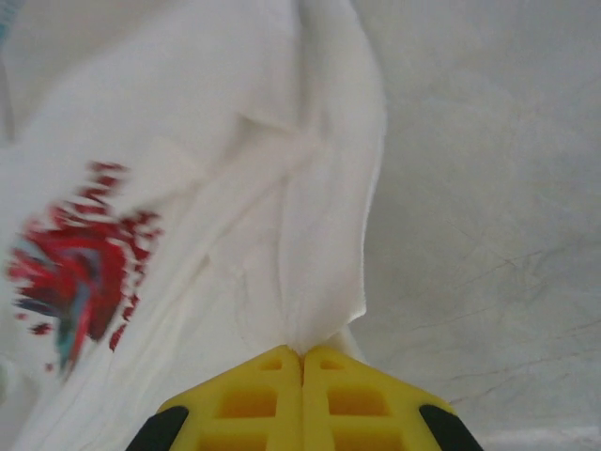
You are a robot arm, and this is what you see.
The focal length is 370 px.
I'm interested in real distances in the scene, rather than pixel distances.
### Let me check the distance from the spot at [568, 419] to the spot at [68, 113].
About 39.4 cm.

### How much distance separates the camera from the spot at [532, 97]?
About 14.7 cm.

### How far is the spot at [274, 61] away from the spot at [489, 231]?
About 14.1 cm.

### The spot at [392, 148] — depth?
About 18.1 cm.

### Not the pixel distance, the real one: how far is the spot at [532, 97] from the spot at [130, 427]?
About 37.4 cm.

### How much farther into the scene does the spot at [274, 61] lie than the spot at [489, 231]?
About 4.3 cm.

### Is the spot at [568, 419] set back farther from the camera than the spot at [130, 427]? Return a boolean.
False

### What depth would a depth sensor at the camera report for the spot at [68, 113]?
About 31.7 cm.

